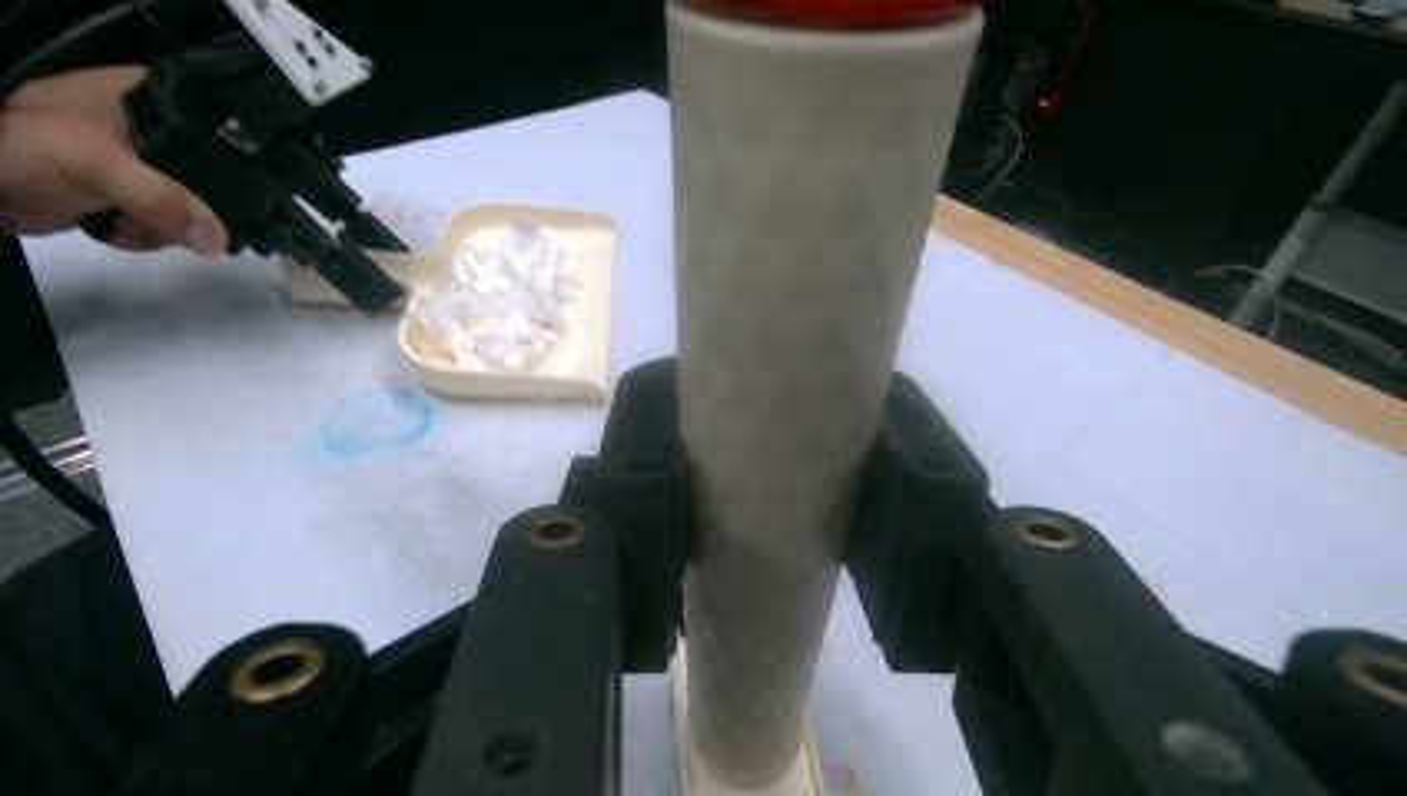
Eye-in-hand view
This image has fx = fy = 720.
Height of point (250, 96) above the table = 4.8 inches
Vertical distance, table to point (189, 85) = 4.9 inches
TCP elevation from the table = 6.4 inches
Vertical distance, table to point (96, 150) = 4.0 inches
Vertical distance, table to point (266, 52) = 5.6 inches
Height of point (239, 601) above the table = 0.0 inches
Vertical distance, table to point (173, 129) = 4.4 inches
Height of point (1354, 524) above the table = 0.0 inches
